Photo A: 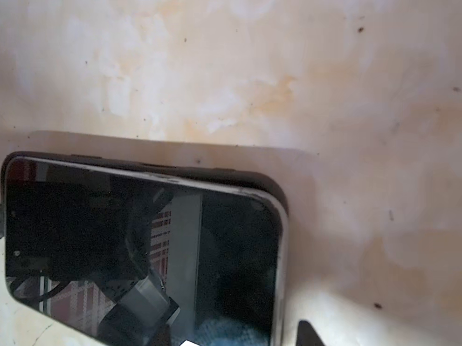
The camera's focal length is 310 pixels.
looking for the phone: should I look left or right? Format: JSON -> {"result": "left"}
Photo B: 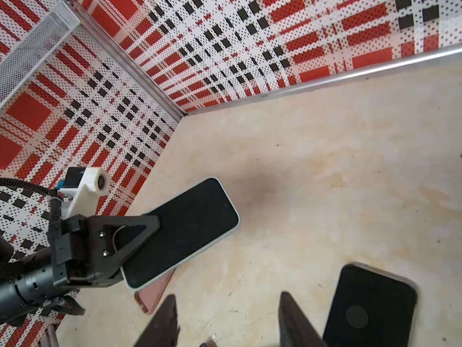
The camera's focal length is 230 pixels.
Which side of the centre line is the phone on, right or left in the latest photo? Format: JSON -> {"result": "right"}
